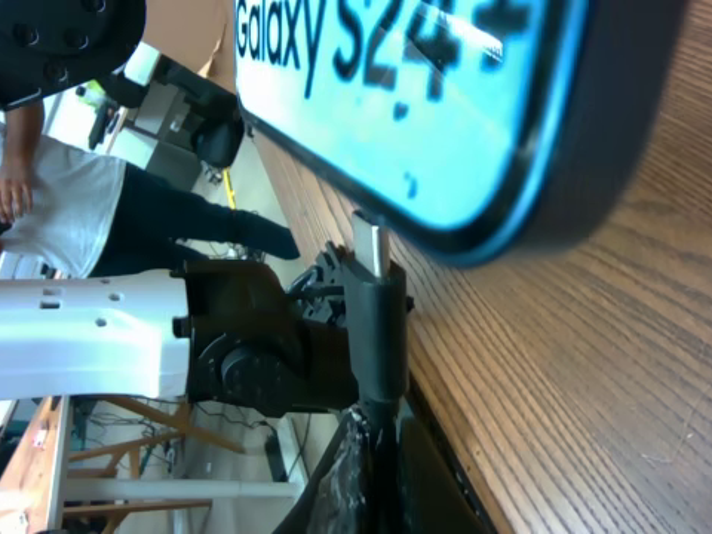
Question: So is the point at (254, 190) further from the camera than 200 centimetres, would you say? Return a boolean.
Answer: true

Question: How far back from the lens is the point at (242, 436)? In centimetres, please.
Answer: approximately 249.8 centimetres

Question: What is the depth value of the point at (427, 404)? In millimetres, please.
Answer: approximately 352 millimetres

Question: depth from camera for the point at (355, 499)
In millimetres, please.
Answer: approximately 63 millimetres

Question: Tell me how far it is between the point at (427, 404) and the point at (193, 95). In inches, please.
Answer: approximately 146.8 inches

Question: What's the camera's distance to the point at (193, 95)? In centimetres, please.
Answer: approximately 360.1 centimetres

